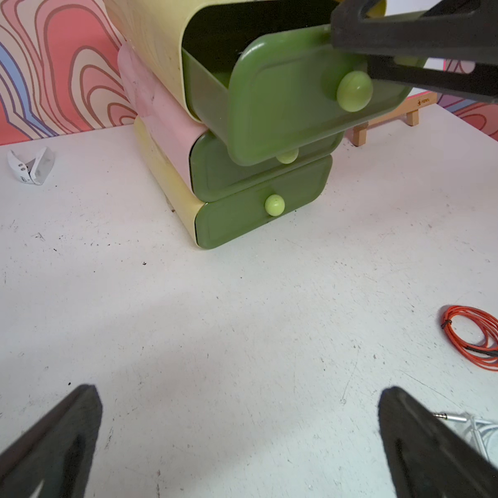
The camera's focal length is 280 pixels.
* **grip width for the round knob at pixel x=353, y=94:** 1 inch
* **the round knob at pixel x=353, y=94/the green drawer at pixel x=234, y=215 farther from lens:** the green drawer
